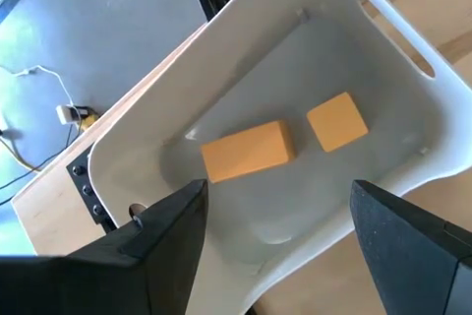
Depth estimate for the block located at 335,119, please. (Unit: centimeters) The camera sees the block located at 335,119 at a depth of 20.2cm.
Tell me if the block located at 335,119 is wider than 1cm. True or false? true
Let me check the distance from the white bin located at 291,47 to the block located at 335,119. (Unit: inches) A straight line from the white bin located at 291,47 to the block located at 335,119 would be 2.8in long.
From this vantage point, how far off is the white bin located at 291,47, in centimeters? In camera coordinates, the white bin located at 291,47 has a depth of 24.0cm.
